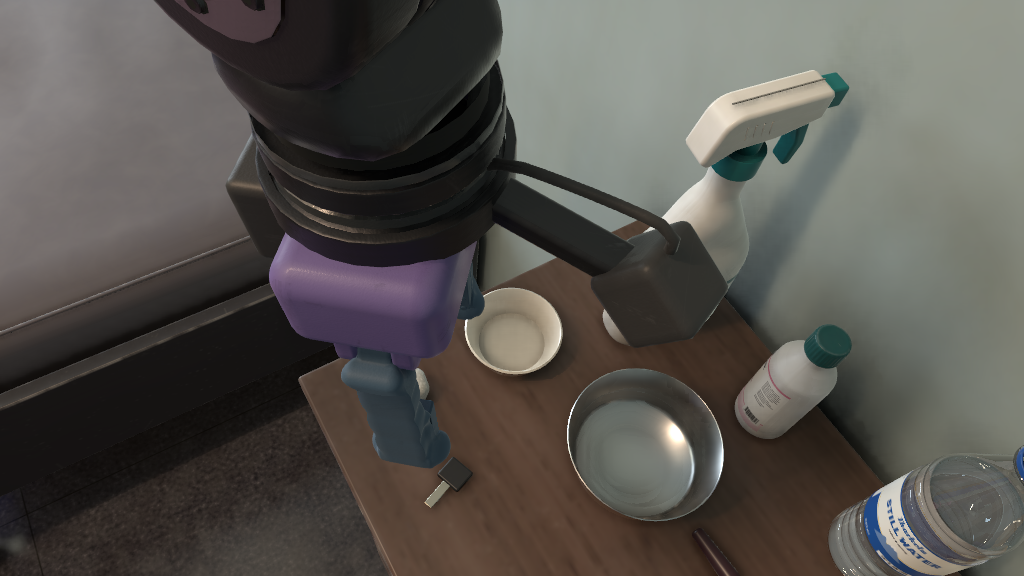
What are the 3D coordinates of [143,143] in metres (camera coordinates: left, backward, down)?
(0.548, -1.054, -0.215)

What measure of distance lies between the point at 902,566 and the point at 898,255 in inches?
8.34

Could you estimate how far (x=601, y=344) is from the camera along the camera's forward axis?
0.634 m

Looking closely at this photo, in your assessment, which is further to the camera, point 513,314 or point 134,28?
point 134,28

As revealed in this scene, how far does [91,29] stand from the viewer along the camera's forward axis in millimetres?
1180

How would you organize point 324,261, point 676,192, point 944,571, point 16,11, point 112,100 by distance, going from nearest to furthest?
point 324,261, point 944,571, point 676,192, point 112,100, point 16,11

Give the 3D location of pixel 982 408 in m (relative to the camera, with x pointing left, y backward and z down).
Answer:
(-0.325, -0.489, 0.083)

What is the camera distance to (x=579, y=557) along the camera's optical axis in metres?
0.535

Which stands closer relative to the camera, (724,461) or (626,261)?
(626,261)

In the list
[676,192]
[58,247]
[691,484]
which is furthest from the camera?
[58,247]

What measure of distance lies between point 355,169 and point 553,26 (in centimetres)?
66.4

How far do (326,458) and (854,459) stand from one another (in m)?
1.002

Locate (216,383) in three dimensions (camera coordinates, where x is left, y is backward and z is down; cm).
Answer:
(47.8, -114.5, 15.4)

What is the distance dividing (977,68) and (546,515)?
0.411m

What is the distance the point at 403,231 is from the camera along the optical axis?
0.573 feet

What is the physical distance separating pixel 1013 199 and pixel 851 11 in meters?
0.151

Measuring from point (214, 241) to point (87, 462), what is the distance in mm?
620

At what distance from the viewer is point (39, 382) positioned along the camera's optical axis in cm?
94.5

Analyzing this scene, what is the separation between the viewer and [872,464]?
0.609m

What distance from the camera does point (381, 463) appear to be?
56.1cm

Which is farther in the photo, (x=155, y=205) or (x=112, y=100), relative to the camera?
(x=112, y=100)

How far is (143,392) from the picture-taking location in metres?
1.059

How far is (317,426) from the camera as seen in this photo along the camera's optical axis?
1.377 m
